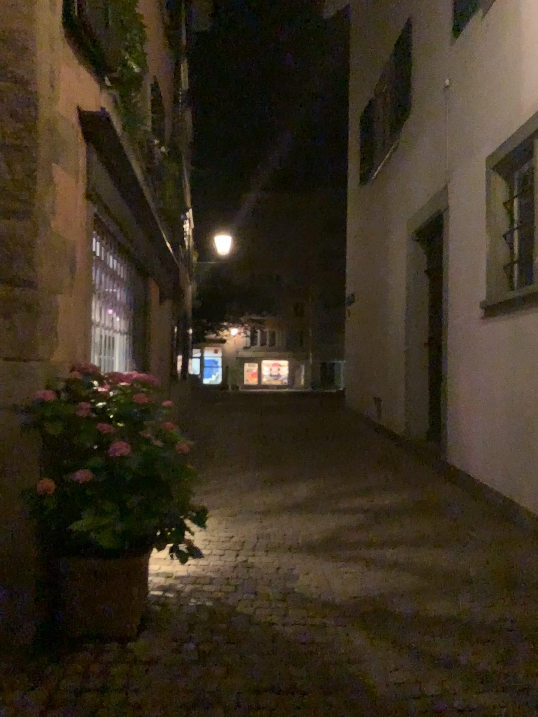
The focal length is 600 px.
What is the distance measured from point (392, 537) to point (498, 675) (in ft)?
5.90

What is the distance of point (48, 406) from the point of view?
2814mm

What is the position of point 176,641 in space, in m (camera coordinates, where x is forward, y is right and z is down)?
(2.89, -0.44, 1.40)

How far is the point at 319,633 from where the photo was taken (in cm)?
305

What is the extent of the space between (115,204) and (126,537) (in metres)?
2.30

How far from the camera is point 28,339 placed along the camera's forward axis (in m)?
2.88

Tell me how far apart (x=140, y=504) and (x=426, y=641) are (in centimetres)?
157

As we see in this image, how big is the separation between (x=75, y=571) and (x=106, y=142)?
8.21 feet

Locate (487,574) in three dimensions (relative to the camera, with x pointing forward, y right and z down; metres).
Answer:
(3.79, 1.39, 1.41)

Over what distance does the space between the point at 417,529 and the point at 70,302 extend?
3112 mm

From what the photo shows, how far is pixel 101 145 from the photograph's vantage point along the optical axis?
3686mm

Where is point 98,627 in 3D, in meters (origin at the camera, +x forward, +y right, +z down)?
(2.93, -0.83, 1.35)

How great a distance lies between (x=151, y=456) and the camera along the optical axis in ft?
10.0

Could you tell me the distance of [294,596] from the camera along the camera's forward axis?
3473mm

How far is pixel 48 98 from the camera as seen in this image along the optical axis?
9.80ft

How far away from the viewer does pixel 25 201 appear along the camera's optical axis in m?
2.84

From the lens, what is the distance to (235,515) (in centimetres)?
499

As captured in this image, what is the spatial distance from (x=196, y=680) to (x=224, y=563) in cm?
138
